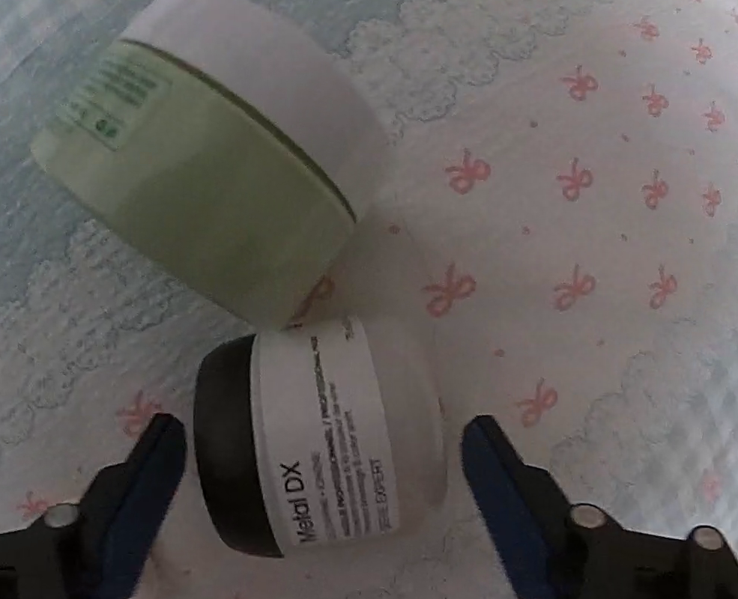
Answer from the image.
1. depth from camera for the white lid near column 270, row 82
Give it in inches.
Roughly 2.6 inches.
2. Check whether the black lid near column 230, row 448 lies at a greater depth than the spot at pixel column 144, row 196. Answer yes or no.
Yes.
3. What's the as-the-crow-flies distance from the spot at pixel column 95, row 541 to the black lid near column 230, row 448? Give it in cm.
About 3.2 centimetres apart.
